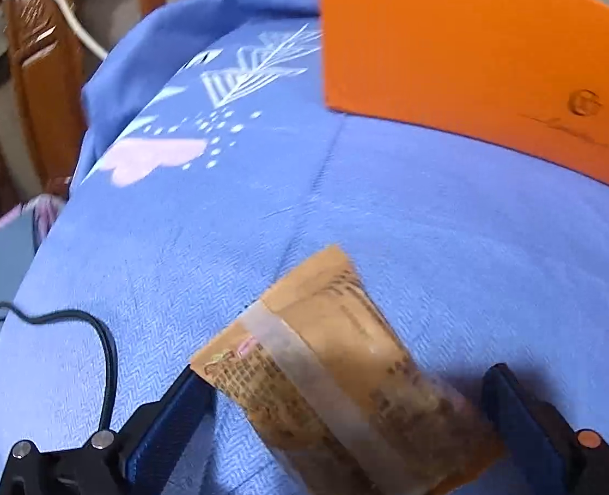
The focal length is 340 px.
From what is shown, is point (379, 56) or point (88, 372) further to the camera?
point (379, 56)

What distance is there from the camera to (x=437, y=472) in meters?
0.073

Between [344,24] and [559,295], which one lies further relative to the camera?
[344,24]

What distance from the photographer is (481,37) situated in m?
0.134

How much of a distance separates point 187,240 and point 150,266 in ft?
0.074

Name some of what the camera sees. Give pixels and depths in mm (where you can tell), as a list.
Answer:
- orange box (504,71): 142 mm
- brown snack packet (341,402): 84 mm
- black cable (110,361)

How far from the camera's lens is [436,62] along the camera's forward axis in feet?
0.517

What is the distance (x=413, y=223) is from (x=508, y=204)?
0.190ft

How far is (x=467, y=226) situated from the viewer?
0.145m

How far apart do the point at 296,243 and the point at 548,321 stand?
11.6cm

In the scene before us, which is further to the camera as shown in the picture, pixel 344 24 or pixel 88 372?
pixel 344 24

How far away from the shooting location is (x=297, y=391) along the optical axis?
89mm

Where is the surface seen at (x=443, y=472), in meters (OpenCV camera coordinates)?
(0.038, 0.064, 0.073)

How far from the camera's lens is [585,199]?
151mm

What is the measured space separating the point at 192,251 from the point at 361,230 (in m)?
0.079

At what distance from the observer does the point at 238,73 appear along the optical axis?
0.906 feet

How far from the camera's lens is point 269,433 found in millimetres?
86

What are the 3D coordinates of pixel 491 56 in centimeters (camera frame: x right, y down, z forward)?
(9.6, -10.7, 13.9)
